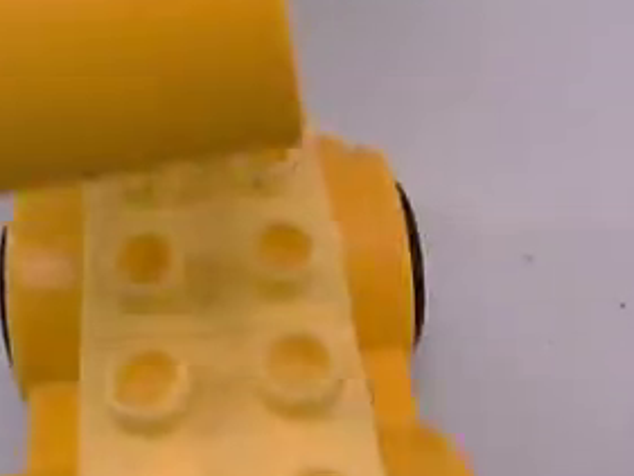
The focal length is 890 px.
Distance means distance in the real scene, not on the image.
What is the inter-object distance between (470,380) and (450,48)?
0.08 meters

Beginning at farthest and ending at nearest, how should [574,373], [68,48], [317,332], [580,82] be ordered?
1. [580,82]
2. [574,373]
3. [317,332]
4. [68,48]

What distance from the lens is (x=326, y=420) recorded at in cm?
9.7

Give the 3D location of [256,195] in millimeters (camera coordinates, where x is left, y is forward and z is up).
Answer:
(8, 117, 6)

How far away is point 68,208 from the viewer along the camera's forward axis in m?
0.12

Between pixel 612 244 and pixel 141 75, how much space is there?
0.403ft

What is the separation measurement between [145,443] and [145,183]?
0.04 metres

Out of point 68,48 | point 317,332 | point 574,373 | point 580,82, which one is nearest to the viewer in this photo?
point 68,48

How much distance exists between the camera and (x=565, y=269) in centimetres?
16.3

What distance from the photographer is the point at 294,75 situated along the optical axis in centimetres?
6.8

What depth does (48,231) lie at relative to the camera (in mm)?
119

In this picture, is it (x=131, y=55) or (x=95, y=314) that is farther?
(x=95, y=314)

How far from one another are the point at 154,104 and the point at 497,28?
0.15 meters

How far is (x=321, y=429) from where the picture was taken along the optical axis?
3.81 inches

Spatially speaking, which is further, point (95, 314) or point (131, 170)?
point (95, 314)

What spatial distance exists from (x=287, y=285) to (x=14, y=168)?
1.77 inches

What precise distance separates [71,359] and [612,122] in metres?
0.12

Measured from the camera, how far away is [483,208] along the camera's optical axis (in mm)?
171

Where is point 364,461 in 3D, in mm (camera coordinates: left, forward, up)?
(-5, 95, -23)

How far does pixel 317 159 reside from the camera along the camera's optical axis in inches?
4.93

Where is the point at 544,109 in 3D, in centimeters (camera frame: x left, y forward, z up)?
(-4.8, 18.8, 2.8)

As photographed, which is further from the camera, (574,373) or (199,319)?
(574,373)

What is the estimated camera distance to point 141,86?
2.60 inches
